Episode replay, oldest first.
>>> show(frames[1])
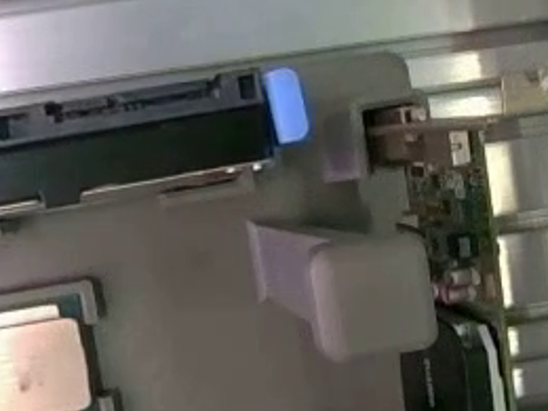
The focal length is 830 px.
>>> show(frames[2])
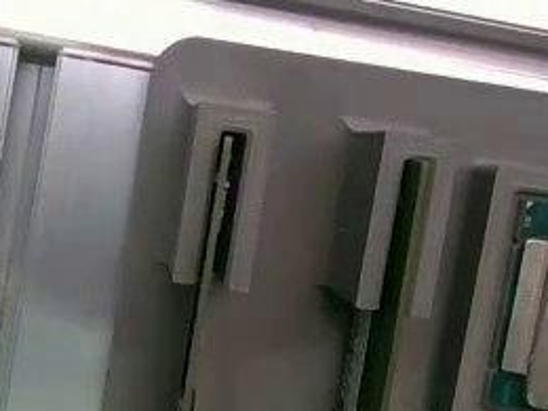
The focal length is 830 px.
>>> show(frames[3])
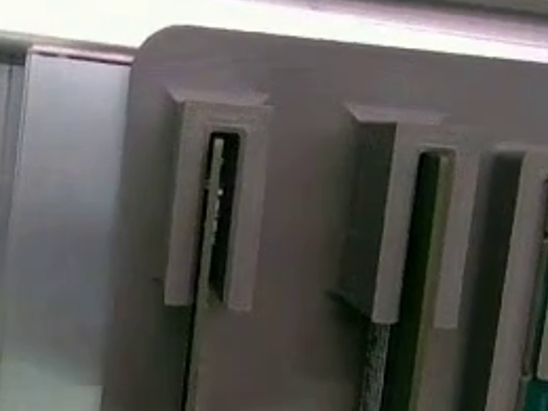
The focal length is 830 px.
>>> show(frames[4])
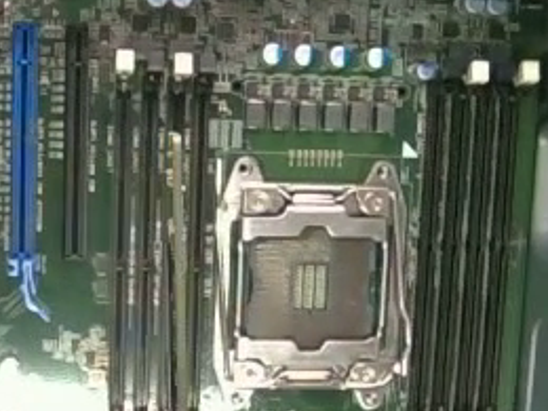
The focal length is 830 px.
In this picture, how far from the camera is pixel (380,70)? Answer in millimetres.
344
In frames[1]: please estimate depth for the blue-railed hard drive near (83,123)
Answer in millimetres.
187
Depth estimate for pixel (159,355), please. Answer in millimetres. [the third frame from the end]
180
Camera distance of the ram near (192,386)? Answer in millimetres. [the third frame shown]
147
